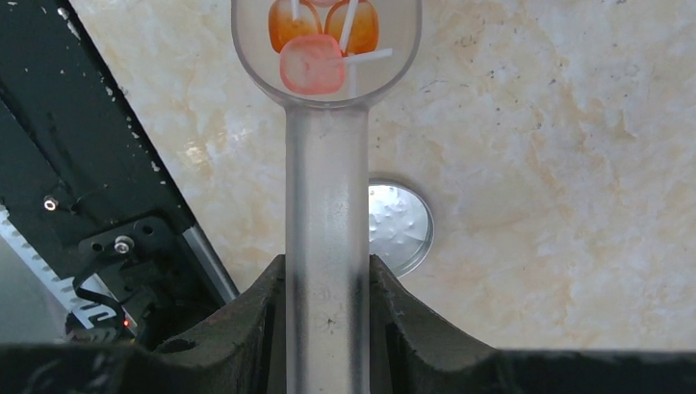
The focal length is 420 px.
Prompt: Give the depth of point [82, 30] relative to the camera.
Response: 23.9 centimetres

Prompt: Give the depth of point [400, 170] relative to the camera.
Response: 29.1 centimetres

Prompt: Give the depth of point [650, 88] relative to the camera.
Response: 27.5 centimetres

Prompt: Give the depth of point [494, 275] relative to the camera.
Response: 34.1 centimetres

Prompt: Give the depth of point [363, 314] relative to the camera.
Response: 12.3 centimetres

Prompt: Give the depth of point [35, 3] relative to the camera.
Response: 22.8 centimetres

